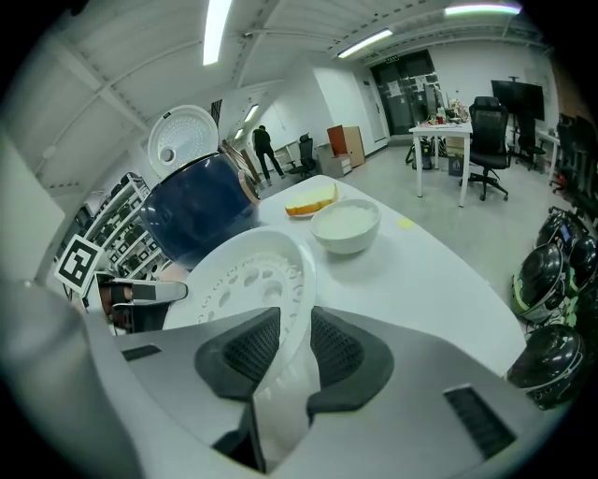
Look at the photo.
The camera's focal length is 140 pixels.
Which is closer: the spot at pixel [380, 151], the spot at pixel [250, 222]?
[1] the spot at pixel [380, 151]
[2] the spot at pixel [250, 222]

2

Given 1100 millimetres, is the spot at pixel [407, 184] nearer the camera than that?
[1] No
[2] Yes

1

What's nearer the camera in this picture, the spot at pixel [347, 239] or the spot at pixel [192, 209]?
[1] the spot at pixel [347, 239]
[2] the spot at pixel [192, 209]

1

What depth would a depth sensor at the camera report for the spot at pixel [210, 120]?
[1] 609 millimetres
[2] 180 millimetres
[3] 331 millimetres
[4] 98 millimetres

3

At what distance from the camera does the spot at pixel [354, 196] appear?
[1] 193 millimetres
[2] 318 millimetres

2

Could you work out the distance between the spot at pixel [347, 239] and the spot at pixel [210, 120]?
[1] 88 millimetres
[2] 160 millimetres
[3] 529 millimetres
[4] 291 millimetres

3

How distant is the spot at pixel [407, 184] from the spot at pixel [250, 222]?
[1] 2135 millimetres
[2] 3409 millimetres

1

